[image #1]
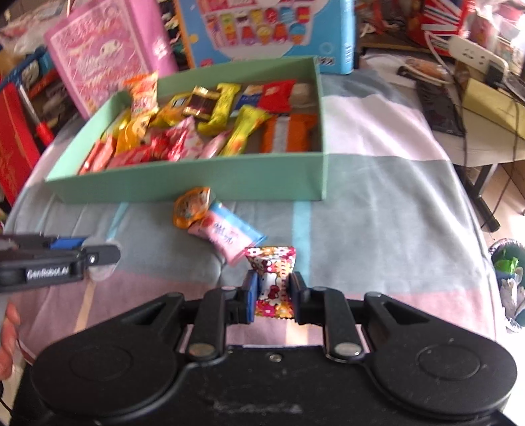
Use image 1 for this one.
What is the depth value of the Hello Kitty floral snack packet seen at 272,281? roughly 5 inches
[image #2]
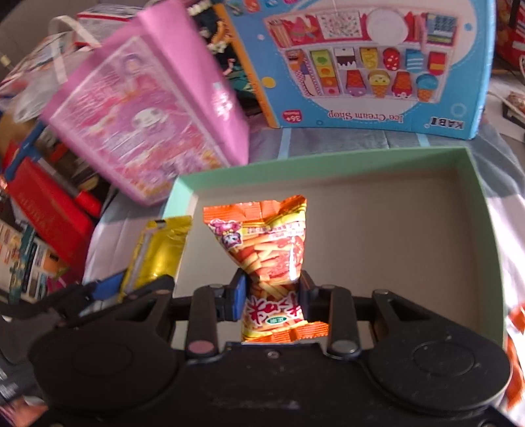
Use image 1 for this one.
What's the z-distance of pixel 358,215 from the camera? roughly 8 inches
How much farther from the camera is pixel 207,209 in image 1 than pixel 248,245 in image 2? 4 inches
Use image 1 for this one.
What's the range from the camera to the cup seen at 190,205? roughly 9 inches
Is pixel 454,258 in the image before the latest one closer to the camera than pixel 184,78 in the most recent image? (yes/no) yes
